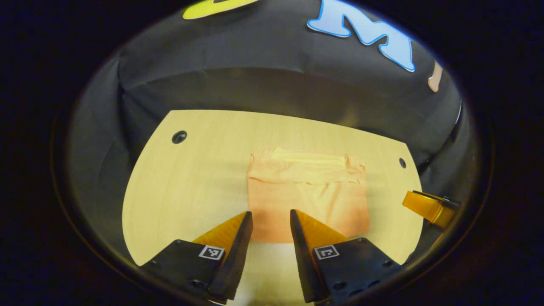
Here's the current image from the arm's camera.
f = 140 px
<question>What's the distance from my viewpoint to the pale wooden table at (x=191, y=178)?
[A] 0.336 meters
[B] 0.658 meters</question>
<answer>[A] 0.336 meters</answer>
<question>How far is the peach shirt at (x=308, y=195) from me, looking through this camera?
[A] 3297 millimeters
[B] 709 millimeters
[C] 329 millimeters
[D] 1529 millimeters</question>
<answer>[C] 329 millimeters</answer>
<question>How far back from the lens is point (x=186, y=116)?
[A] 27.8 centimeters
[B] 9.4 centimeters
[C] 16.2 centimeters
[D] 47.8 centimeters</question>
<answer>[D] 47.8 centimeters</answer>
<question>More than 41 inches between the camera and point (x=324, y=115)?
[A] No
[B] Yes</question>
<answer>[A] No</answer>
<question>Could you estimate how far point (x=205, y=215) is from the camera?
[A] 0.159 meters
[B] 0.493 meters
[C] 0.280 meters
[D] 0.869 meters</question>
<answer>[C] 0.280 meters</answer>
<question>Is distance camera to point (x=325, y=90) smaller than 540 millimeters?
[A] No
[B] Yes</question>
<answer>[B] Yes</answer>
